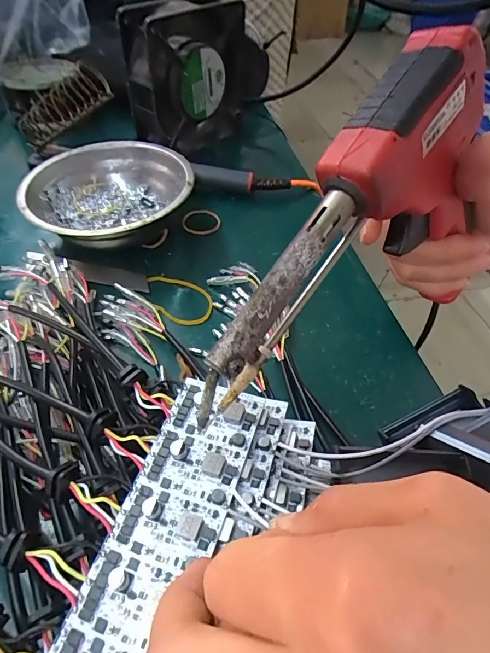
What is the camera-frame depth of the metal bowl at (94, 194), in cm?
31.9
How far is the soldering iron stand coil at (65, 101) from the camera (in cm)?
34.0
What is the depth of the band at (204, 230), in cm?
34.5
